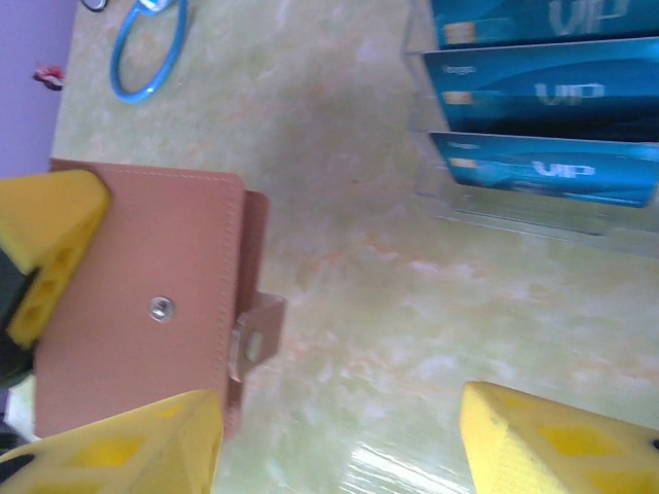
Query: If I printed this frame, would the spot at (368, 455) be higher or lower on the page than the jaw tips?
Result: Lower
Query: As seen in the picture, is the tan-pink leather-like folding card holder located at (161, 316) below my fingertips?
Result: No
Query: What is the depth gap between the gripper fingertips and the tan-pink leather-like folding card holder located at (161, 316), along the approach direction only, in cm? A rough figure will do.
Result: 5
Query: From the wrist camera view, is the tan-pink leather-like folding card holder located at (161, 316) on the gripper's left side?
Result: Yes
